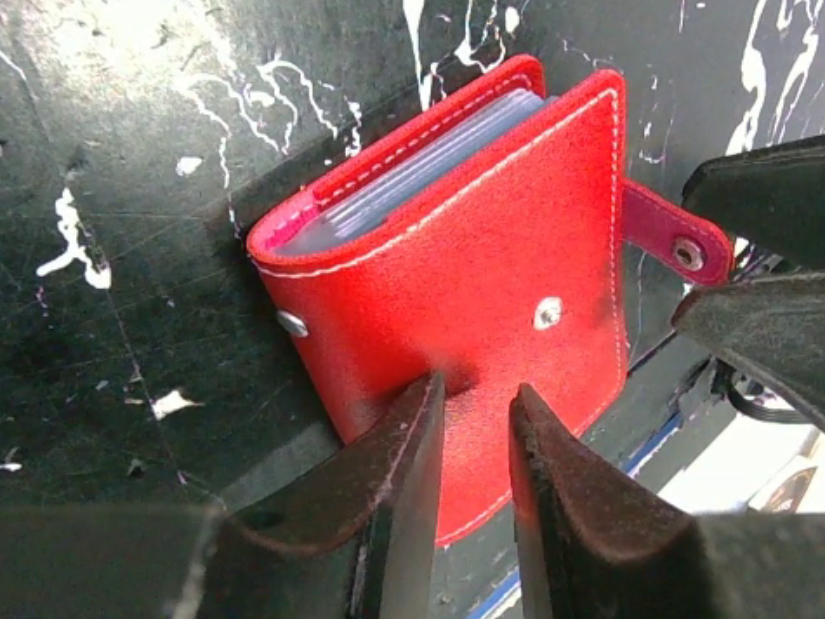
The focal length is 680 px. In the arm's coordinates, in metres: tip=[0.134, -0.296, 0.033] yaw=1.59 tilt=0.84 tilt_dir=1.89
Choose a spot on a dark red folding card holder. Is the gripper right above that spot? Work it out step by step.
Dark red folding card holder: at (487, 284)
Going straight down, the gripper lands at: (468, 391)
Error right in the picture ≈ 0.004 m
Error up in the picture ≈ 0.027 m
Picture right, in the arm's axes = (cos(yaw), sin(yaw)) = (cos(1.59), sin(1.59)) = (-0.019, 1.000)
Picture up, in the arm's axes = (-sin(yaw), cos(yaw)) = (-1.000, -0.019)
Move = error right * picture right + error up * picture up = 0.004 * (-0.019, 1.000) + 0.027 * (-1.000, -0.019) = (-0.027, 0.003) m
New position = tip + move = (0.134, -0.296) + (-0.027, 0.003) = (0.107, -0.293) m
Distance to move = sqrt((-0.027)^2 + 0.003^2) = 0.027 m
Lined up (within 0.02 m)? 0.027 >= 0.02, so no
